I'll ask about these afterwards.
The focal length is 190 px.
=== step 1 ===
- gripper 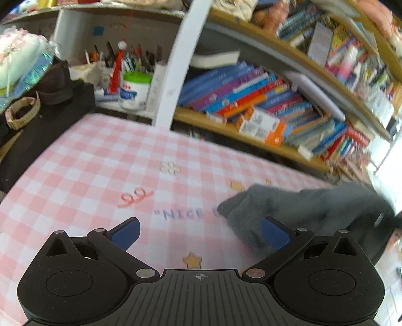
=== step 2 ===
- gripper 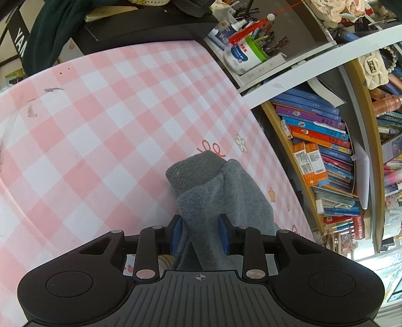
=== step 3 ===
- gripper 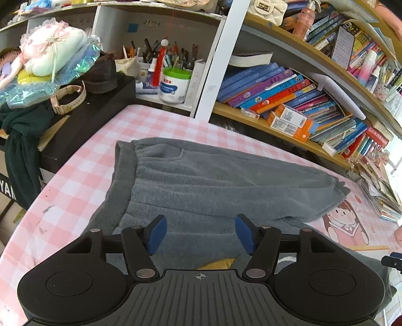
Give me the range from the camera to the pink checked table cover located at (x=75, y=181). Approximately 23.1 cm.
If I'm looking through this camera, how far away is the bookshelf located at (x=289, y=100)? I'd estimate 52.1 cm.
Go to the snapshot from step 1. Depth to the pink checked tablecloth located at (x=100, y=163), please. About 29.2 cm from the camera.
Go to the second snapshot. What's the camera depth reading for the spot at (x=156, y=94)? Roughly 22.4 cm from the viewpoint.
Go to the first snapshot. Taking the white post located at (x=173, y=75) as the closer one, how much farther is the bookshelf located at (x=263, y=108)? Close to 14.1 cm.
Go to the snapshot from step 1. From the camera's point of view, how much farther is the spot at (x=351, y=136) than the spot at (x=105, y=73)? 11.8 cm more distance.
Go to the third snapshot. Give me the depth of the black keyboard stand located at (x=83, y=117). 30.2 cm from the camera.
